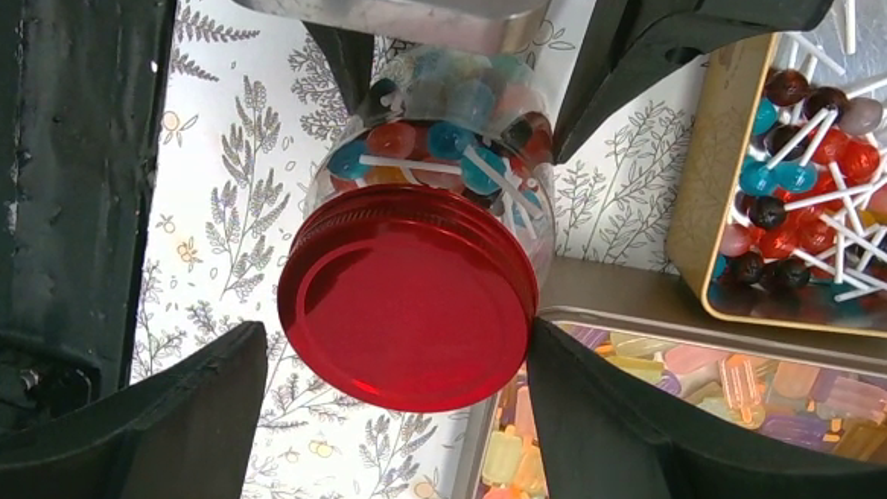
- the flat tray @ 583,305 left or right of hand: right
- the flat tray @ 583,305 offset from the jaw tips along pointing direction: 5.1cm
